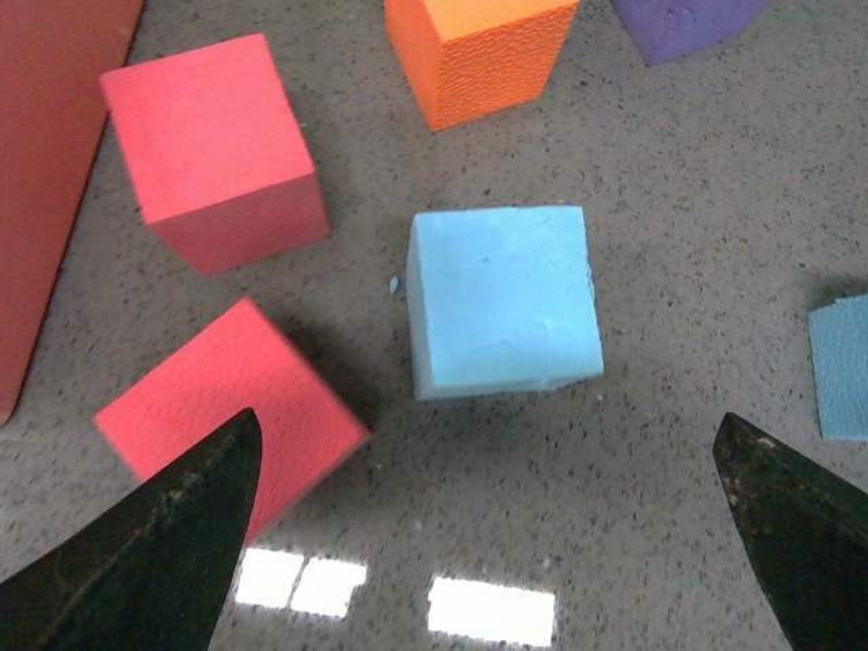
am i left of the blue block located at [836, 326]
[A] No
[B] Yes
[B]
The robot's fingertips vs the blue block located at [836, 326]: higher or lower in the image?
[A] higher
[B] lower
[B]
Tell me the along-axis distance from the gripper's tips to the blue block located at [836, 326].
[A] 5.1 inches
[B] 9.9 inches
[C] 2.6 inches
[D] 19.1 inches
[A]
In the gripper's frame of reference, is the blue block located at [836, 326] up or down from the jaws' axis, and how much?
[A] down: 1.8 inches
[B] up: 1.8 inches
[A]
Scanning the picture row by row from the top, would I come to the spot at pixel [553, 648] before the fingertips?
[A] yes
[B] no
[B]
